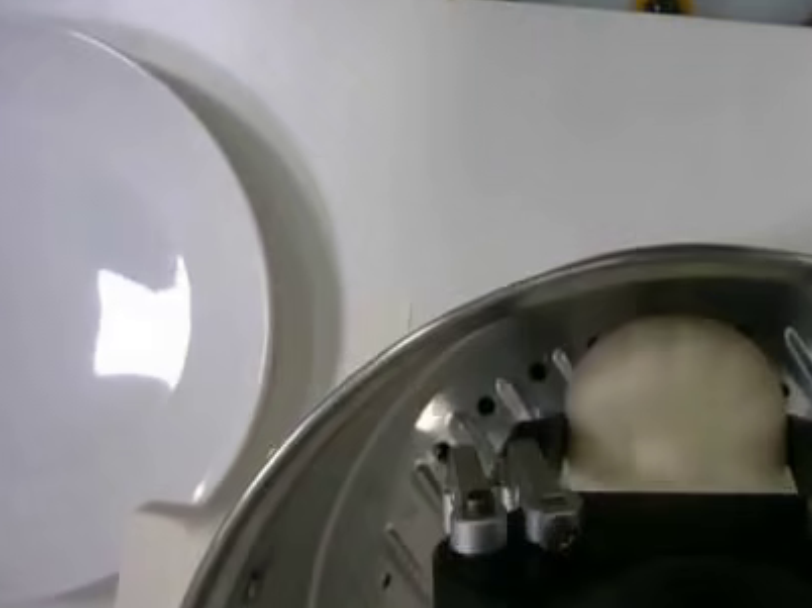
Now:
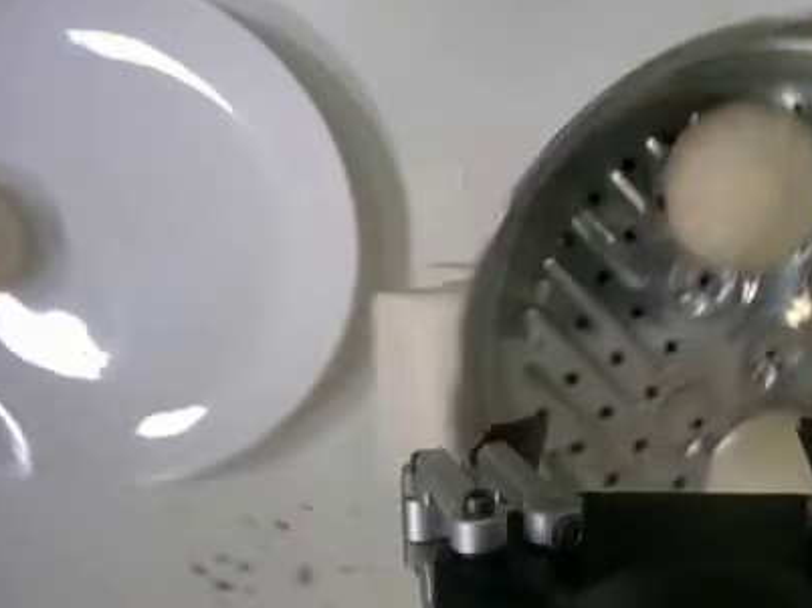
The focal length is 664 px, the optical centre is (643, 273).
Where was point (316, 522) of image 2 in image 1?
out of view
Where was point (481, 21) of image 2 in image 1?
[467, 140]
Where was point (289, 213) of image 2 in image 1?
[212, 315]
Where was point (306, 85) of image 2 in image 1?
[264, 180]
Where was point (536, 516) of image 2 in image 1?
on the gripper
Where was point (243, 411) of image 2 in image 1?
[109, 529]
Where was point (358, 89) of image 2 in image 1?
[318, 193]
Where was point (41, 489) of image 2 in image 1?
out of view
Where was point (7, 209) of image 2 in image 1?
out of view
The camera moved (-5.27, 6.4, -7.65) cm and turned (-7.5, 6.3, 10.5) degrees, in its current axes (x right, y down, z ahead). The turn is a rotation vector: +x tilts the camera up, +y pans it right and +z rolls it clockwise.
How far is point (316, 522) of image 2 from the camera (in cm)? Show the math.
In image 1: out of view, so can't triangulate
Depth by eye: about 47.0 cm
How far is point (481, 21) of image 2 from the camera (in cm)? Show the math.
In image 1: (467, 140)
Lens distortion: small
Corrected for the turn = (467, 140) rotated by (7.5, -6.3, -10.5) degrees = (348, 84)
Shift in x = 348 - 481 = -133 px
Pixels from centre = 348 - 643 = -295 px
Depth = (focal length * move right - pixels from centre * move ahead) / shift = (664 * (-5.27) - (-295) * (-7.65)) / (-133) = (-3499.28 - 2256.75) / (-133) = -5756.03 / (-133) = 43.3 cm
